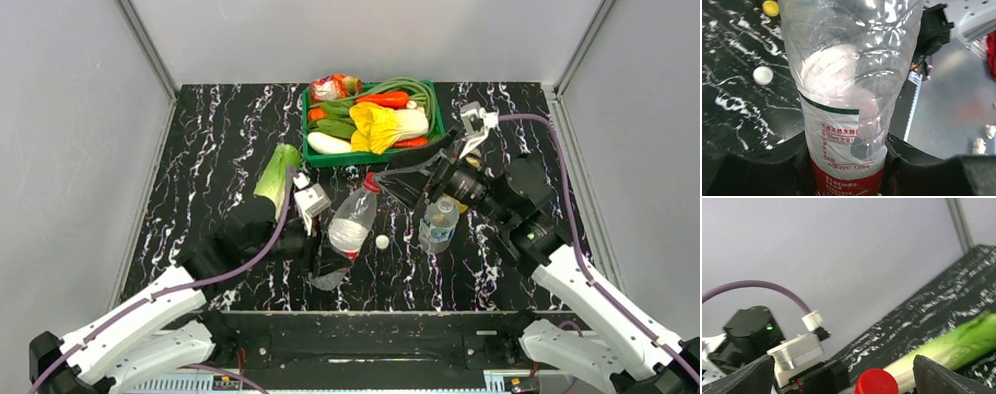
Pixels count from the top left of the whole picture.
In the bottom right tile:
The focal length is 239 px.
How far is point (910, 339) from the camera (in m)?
0.695
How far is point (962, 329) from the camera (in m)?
0.515
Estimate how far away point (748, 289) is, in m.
0.721
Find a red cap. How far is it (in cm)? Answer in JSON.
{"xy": [875, 391], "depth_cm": 18.0}
